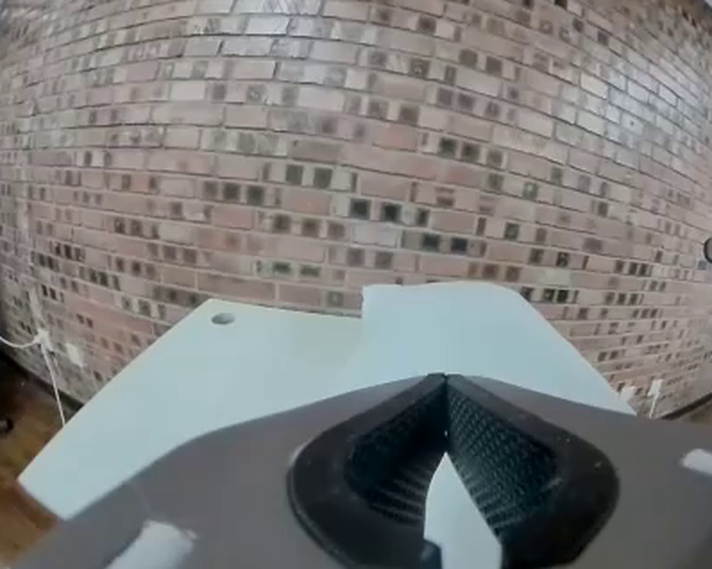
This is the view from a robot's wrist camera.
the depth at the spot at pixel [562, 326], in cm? 70.9 centimeters
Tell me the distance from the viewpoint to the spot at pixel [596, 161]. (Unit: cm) 51.6 centimeters
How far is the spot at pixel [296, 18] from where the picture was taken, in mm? 495 millimeters
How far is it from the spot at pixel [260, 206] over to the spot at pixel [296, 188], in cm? 10.1 centimeters
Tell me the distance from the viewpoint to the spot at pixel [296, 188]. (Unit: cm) 64.0 centimeters
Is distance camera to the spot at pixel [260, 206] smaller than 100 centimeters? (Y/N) Y
